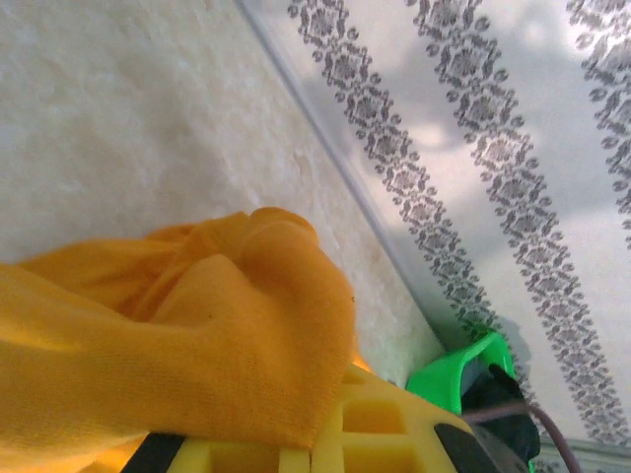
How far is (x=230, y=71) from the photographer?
17.25 inches

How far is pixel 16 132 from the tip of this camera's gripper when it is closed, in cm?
29.5

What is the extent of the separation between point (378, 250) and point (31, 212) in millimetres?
458

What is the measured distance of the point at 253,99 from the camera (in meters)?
0.460

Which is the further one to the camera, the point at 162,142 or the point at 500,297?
the point at 500,297

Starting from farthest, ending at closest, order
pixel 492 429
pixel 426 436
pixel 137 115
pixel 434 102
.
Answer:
pixel 492 429, pixel 434 102, pixel 137 115, pixel 426 436

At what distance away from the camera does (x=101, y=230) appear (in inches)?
11.90

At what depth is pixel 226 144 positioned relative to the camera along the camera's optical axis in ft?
1.361

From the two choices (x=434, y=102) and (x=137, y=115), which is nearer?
(x=137, y=115)

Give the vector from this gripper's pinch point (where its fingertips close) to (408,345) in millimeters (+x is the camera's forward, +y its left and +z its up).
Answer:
(534, -161, -137)

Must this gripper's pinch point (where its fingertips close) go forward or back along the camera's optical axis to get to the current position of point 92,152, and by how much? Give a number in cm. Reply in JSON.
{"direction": "forward", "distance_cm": 21.4}

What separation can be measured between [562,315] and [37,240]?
69.4 centimetres

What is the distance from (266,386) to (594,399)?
0.864m

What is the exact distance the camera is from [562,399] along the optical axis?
2.408 feet

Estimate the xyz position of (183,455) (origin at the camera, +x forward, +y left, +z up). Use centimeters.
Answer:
(5.6, 1.8, -3.1)

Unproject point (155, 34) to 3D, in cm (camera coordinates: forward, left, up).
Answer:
(37.2, 14.9, 19.9)

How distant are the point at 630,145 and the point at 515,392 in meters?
0.390

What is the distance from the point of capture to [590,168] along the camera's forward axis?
0.455 m

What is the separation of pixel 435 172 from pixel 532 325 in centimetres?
32.8

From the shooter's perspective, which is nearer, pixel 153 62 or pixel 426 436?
pixel 426 436

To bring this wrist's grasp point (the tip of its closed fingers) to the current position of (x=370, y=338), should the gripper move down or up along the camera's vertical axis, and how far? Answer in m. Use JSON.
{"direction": "down", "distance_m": 0.106}

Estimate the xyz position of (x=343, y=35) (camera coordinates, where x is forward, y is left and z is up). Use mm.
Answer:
(471, -42, 249)

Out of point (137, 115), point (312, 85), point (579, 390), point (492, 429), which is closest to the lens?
point (137, 115)

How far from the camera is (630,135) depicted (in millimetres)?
418

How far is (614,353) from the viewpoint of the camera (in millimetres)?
613

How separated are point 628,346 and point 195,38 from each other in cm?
74.5

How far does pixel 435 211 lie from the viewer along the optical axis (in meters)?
0.581
